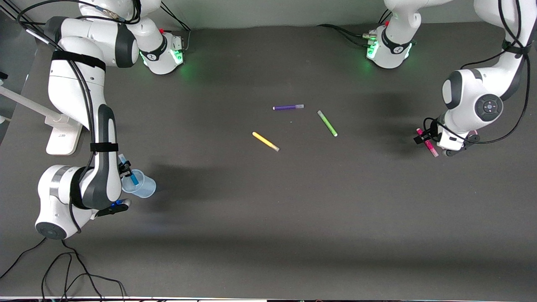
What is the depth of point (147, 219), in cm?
103.3
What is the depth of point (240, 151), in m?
1.122
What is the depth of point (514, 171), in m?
1.035
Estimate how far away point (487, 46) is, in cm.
124.9
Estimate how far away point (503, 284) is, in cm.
91.0
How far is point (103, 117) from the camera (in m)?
0.653
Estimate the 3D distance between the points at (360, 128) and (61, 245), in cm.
123.9
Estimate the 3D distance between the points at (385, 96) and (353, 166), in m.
0.354
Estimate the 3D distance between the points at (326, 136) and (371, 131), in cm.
18.7
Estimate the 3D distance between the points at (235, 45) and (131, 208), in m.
0.846
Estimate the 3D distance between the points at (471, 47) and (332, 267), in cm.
116.4
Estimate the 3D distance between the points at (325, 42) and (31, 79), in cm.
140.5
